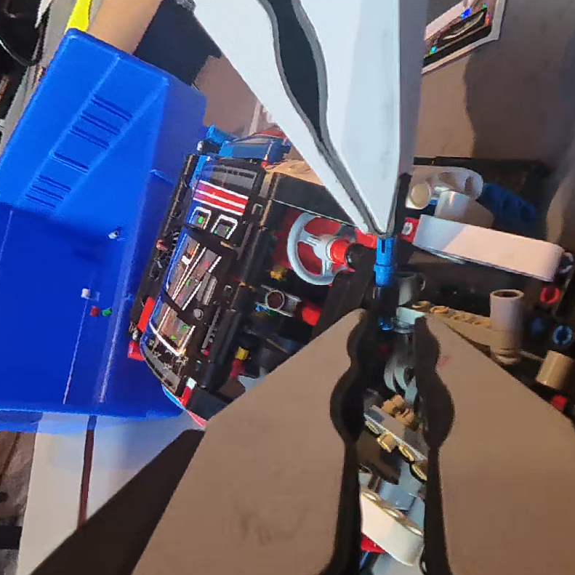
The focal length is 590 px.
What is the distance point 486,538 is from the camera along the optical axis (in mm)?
69

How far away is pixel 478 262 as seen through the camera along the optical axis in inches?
5.51

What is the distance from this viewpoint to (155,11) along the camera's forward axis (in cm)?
48.0

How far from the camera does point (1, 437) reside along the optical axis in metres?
4.209

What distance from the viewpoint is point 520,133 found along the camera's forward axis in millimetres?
195

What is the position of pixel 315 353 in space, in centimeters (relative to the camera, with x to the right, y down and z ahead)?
(0.6, 1.4, 11.4)

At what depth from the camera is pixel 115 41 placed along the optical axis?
1.593 ft

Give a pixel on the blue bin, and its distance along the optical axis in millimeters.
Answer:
[53, 281], 582 millimeters

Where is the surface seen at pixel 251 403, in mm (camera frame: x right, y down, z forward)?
(-5, 21, 102)

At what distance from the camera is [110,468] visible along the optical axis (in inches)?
16.87

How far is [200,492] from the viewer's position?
83 millimetres
